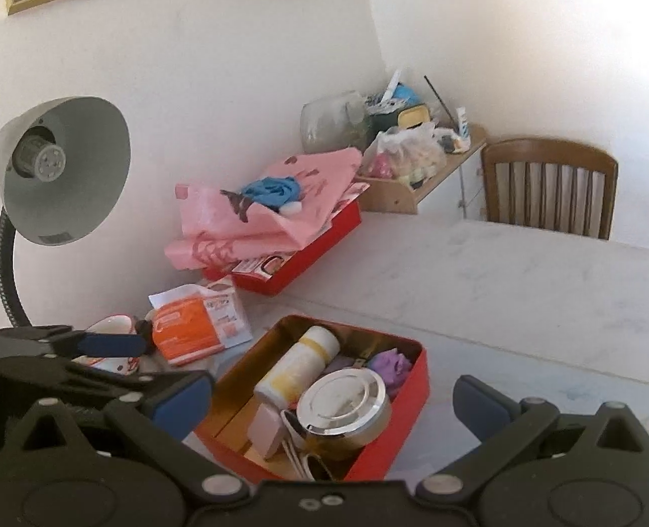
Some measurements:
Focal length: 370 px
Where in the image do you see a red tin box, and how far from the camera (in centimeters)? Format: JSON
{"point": [412, 375], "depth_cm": 31.8}
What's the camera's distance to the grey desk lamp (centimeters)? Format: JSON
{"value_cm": 29.3}
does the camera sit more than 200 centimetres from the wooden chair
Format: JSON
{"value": false}
